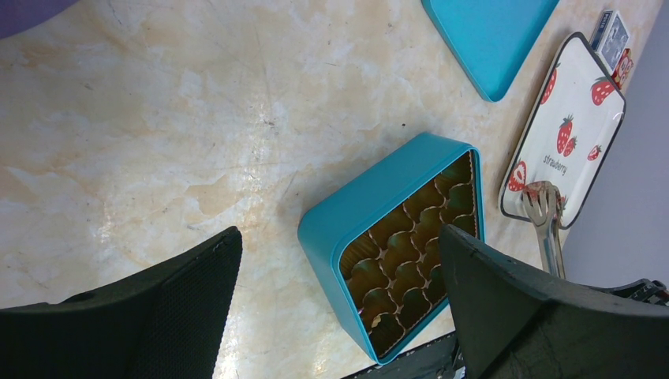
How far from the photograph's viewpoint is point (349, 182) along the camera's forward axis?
12.61 inches

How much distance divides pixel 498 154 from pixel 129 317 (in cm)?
47.8

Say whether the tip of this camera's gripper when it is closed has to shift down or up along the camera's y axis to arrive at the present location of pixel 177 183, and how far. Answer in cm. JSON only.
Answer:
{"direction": "up", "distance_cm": 2.3}

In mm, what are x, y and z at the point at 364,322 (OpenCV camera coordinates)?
(25, 134, 342)

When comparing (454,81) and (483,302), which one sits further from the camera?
(454,81)

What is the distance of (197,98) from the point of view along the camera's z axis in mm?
221

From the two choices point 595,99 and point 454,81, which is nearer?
point 454,81

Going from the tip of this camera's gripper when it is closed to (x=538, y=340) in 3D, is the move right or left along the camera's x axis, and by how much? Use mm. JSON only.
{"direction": "right", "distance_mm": 44}

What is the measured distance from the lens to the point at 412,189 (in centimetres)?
28.5

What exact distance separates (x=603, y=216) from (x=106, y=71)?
899 mm

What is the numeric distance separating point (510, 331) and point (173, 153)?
215mm

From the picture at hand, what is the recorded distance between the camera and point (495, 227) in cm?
53.0

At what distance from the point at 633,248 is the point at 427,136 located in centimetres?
64.6

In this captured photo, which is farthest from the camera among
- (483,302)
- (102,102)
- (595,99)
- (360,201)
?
(595,99)

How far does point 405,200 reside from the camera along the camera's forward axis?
30.4 cm

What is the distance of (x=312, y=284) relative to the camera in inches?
13.35

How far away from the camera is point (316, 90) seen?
0.270m

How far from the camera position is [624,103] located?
0.631 metres

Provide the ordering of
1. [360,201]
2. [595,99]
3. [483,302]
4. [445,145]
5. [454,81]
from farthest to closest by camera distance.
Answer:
[595,99], [454,81], [445,145], [360,201], [483,302]

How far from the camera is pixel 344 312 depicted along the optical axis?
325 millimetres

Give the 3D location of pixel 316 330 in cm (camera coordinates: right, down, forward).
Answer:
(-2.5, 15.1, 36.6)

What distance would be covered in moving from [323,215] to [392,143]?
0.105 m

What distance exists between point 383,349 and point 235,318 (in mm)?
163

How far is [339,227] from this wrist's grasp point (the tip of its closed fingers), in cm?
12.5

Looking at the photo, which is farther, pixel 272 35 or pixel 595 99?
pixel 595 99

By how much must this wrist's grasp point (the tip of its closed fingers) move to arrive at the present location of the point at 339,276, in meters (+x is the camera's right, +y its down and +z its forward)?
(0.000, 0.050, 0.121)

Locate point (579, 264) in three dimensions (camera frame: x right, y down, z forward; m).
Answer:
(0.546, 0.172, 0.770)
